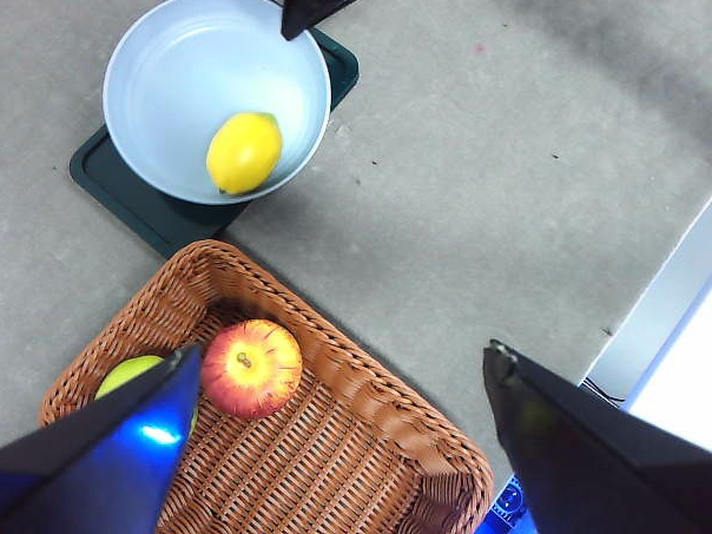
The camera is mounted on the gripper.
Which direction, left or right, aligns the end effector with the lemon? -> Left.
Which direction, left or right, aligns the end effector with the wicker basket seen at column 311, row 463? -> Left.
Camera frame question: should the TCP go up or down to point at the wicker basket? -> Down.
